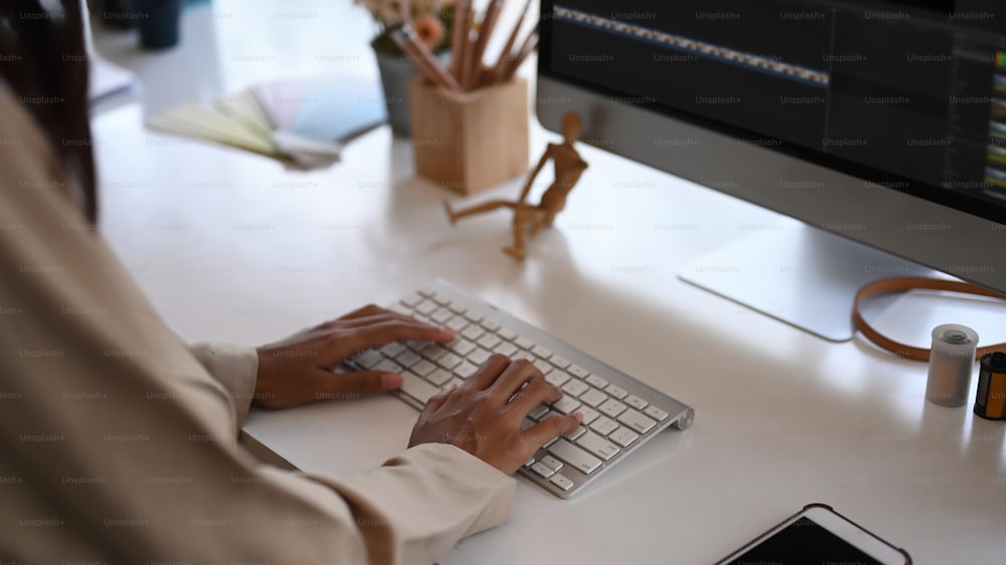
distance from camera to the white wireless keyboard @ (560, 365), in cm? 115.7 centimetres
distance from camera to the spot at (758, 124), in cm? 121.3 centimetres
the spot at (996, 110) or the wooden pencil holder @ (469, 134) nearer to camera The spot at (996, 110)
